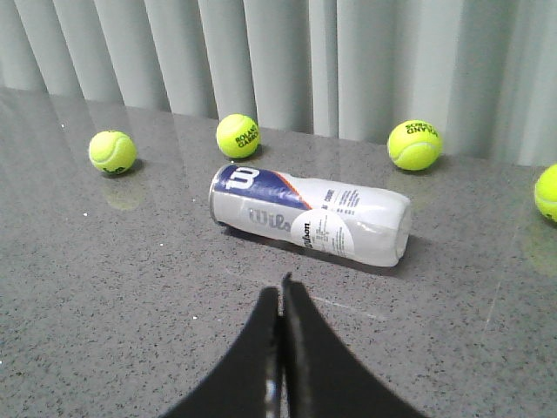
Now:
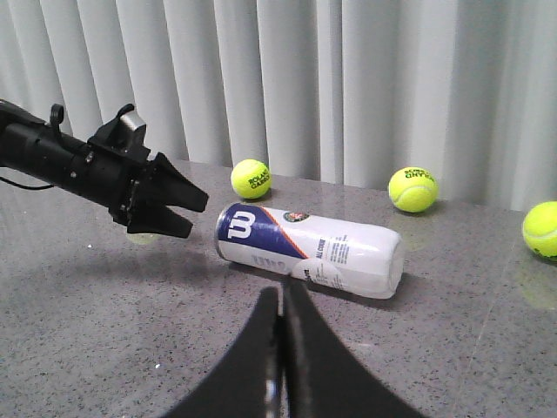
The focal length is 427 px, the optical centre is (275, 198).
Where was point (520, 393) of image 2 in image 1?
[532, 386]
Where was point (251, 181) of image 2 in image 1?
[237, 140]
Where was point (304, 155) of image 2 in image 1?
[295, 106]
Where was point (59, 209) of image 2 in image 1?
[32, 173]
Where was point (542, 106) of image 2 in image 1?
out of view
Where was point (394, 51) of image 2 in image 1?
out of view
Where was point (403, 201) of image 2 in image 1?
[403, 159]
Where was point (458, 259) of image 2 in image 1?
[463, 226]
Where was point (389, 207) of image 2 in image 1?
[388, 165]
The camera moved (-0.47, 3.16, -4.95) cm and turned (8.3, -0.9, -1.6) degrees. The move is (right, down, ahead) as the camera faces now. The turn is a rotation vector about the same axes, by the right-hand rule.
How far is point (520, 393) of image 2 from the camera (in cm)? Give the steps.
Same point in image 1: (532, 386)
Lens distortion: small
Without the rotation = (532, 386) rotated by (-8.3, 0.9, 1.6) degrees = (556, 476)
Shift in y = 476 - 393 = 83 px
Pixels from centre = 476 - 198 = 278 px
Depth = (focal length * move down - pixels from centre * move ahead) / shift = (427 * 3.16 - 278 * (-4.95)) / 83 = (1349.32 - (-1376.1)) / 83 = 2725.42 / 83 = 32.8 cm
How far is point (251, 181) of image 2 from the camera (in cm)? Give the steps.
Same point in image 1: (237, 140)
Lens distortion: small
Without the rotation = (237, 140) rotated by (-8.3, 0.9, 1.6) degrees = (245, 201)
Shift in y = 201 - 181 = 20 px
Pixels from centre = 201 - 198 = 3 px
Depth = (focal length * move down - pixels from centre * move ahead) / shift = (427 * 3.16 - 3 * (-4.95)) / 20 = (1349.32 - (-14.85)) / 20 = 1364.17 / 20 = 68.2 cm
